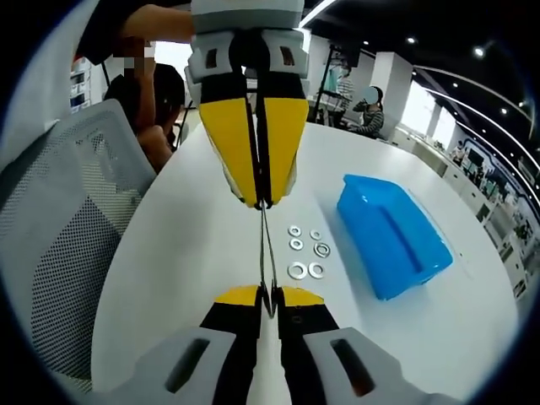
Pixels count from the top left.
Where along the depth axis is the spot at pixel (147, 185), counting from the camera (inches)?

9.4 inches

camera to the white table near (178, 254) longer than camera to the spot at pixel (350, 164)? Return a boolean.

False

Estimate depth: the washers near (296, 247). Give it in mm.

187 millimeters

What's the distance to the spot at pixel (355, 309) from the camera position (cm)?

13.7 centimeters

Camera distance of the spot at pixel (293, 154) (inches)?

2.7 inches

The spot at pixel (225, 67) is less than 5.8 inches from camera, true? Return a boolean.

True

